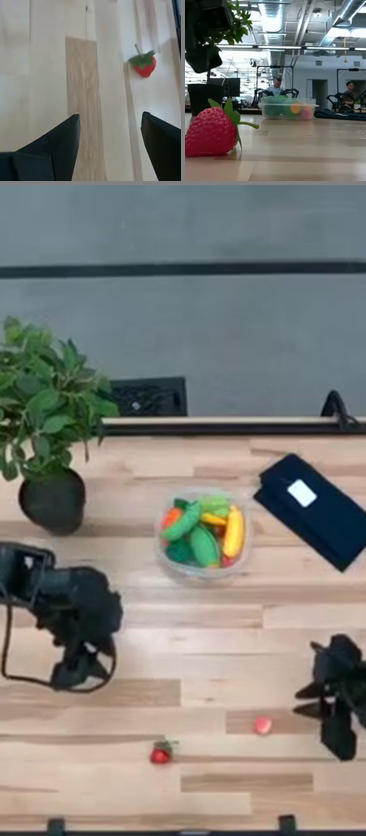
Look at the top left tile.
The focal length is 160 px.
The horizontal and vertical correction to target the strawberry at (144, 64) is 61 mm right and 13 mm up.
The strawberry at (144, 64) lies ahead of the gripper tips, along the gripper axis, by 138 mm.
